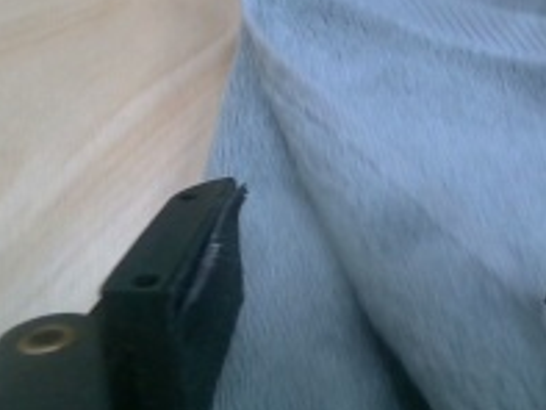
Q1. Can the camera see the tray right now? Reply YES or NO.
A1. NO.

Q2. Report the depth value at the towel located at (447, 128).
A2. Looks like 17.5 cm.

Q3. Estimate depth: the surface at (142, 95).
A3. Maybe 16.7 cm.

